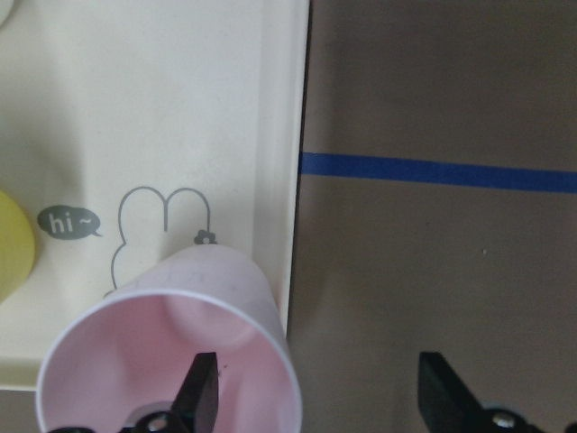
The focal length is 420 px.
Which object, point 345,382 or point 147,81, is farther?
point 345,382

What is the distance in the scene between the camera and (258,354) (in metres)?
0.188

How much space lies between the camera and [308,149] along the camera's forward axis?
0.613ft

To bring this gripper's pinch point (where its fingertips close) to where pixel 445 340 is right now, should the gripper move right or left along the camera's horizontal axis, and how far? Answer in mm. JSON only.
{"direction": "right", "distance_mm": 66}

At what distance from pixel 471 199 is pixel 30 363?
0.747ft

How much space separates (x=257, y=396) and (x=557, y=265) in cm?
15.6

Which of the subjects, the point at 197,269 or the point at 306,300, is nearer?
the point at 197,269

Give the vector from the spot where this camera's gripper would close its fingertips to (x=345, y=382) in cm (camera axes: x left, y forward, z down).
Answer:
(-1.6, 5.4, 2.7)

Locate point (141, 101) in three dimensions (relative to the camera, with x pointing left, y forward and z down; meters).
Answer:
(0.064, 0.179, -0.050)

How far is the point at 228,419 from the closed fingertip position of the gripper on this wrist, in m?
0.043

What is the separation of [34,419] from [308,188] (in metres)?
0.184

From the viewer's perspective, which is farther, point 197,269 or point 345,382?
point 345,382

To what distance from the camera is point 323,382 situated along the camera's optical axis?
8.42 inches

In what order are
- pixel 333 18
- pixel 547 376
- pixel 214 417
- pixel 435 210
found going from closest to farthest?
pixel 214 417
pixel 333 18
pixel 435 210
pixel 547 376

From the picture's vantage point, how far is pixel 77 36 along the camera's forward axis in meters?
0.172

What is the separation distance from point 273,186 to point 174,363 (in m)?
0.092

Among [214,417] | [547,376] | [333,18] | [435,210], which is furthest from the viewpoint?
[547,376]

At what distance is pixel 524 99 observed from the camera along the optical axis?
0.608 ft

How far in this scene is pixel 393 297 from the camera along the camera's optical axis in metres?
0.204

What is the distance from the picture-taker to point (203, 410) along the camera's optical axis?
0.123 m

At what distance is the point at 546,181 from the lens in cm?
19.4

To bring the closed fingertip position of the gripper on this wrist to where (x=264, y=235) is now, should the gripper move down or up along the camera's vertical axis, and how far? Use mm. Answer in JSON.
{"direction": "up", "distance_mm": 49}

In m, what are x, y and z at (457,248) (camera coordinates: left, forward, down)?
(-0.080, 0.200, 0.014)

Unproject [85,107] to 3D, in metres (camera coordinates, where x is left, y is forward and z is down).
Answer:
(0.088, 0.179, -0.047)

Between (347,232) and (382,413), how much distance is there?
10.1cm

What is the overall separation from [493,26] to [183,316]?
19.1cm

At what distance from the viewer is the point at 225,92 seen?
17.9 cm
